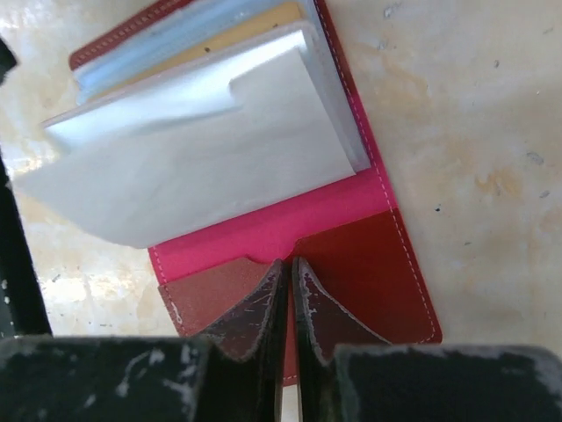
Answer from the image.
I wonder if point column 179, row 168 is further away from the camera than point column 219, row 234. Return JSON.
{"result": false}

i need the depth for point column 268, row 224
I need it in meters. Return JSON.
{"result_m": 0.150}

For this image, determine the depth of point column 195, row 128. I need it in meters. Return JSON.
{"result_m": 0.113}

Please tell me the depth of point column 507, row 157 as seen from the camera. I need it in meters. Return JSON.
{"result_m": 0.128}

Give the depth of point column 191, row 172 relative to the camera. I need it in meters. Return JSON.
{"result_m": 0.122}

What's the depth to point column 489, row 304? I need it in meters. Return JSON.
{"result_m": 0.138}

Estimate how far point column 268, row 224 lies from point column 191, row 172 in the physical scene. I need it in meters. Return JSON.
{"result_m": 0.040}

